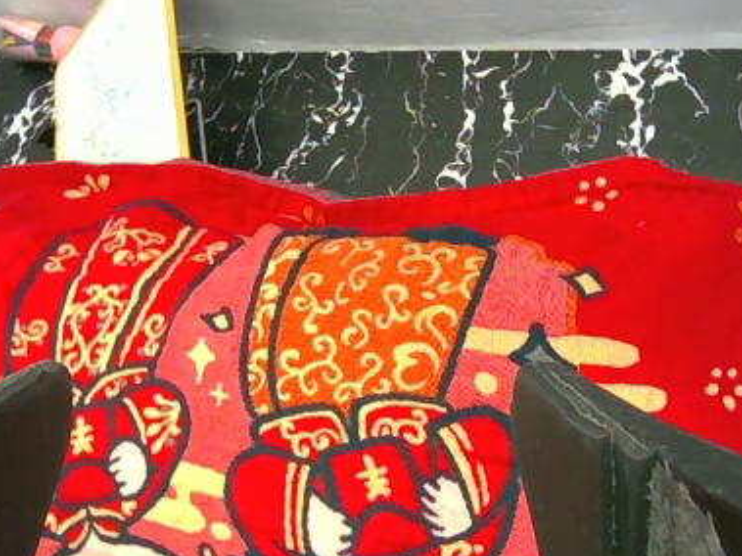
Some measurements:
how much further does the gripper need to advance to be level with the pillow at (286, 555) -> Approx. 0.052 metres
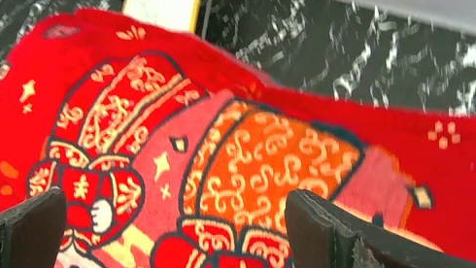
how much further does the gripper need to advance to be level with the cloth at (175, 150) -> Approx. 0.129 metres
